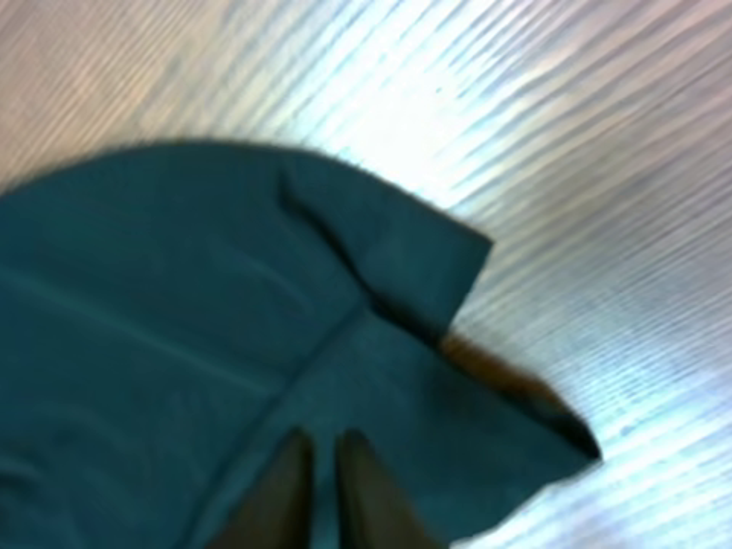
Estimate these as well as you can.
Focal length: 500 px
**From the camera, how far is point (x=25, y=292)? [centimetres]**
The depth is 31.4 centimetres.

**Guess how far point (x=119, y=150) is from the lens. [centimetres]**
I'd say 27.5 centimetres.

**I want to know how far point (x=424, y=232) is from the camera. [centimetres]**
Around 24.9 centimetres.

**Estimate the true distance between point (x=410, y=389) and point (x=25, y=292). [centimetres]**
Just about 26.3 centimetres.

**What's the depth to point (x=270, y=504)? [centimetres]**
That's 6.2 centimetres.

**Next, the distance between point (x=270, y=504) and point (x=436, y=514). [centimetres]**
~25.2 centimetres

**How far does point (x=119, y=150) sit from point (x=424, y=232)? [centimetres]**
It comes to 18.1 centimetres.

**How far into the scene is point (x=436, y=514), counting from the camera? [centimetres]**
It's 28.4 centimetres away.

